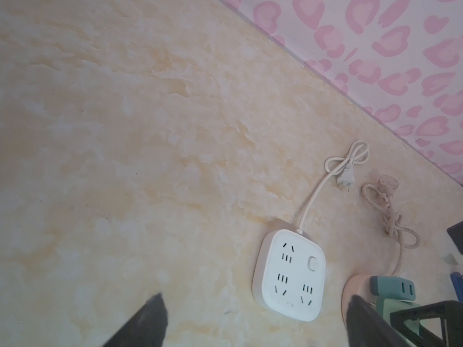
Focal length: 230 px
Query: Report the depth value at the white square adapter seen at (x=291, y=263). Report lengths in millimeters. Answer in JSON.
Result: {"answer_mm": 305}
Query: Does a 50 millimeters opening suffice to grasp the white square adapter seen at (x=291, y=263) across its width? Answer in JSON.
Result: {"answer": false}
